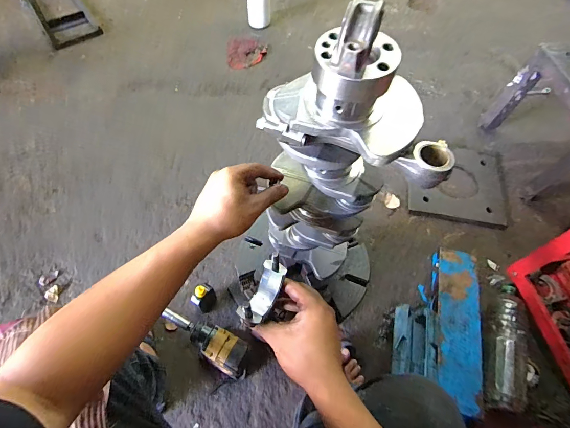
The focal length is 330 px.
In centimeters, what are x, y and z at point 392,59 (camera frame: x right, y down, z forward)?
(9.7, -14.2, 31.4)

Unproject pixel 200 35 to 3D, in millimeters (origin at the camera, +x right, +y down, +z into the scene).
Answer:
(-399, -831, 1533)

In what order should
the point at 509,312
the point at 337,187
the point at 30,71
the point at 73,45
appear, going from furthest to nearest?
the point at 73,45 > the point at 30,71 > the point at 509,312 > the point at 337,187

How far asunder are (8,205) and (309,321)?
3.720 feet

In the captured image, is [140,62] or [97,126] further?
[140,62]

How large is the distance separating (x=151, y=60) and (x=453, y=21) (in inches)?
55.83

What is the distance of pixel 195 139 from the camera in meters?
1.234

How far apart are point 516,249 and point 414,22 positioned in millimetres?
1186

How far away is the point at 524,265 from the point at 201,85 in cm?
127.6

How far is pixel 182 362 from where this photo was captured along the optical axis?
0.818 meters

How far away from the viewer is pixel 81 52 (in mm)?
1416

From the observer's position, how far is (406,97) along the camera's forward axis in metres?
0.377

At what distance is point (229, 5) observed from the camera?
1619mm

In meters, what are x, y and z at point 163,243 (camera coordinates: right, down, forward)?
(-0.137, 0.033, 0.361)

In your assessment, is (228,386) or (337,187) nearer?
(337,187)

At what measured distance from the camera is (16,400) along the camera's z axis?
0.254m

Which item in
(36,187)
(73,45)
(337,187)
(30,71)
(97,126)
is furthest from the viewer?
(73,45)

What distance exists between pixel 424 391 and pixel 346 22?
910 millimetres

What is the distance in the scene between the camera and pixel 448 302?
91.7 cm

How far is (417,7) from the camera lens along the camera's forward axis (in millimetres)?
1699

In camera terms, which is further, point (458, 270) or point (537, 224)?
point (537, 224)

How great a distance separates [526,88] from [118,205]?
134.8 cm

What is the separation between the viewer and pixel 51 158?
43.60 inches
